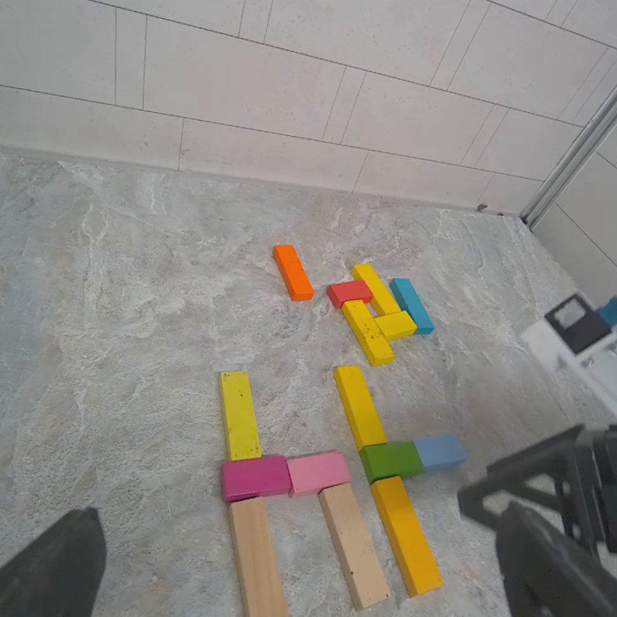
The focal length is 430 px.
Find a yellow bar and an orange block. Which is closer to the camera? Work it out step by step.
Yellow bar: at (237, 391), depth ≈ 42.7 cm
Orange block: at (301, 290), depth ≈ 54.8 cm
Comparison: 42.7 < 54.8
Closer to the camera: yellow bar
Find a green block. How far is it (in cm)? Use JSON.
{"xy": [390, 459], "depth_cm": 42.8}
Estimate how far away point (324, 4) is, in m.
0.569
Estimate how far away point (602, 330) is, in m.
0.268
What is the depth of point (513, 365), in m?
0.588
